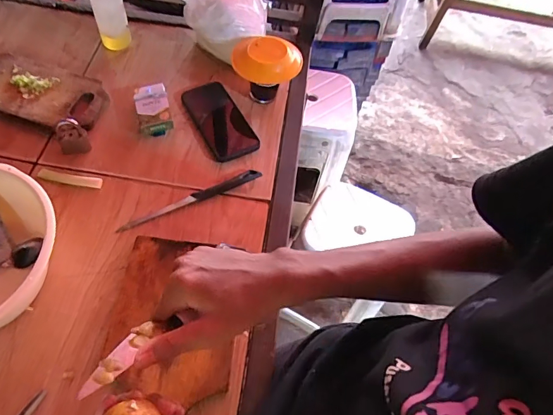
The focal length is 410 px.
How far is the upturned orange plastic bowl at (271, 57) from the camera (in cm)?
70.7
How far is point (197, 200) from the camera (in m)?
0.639
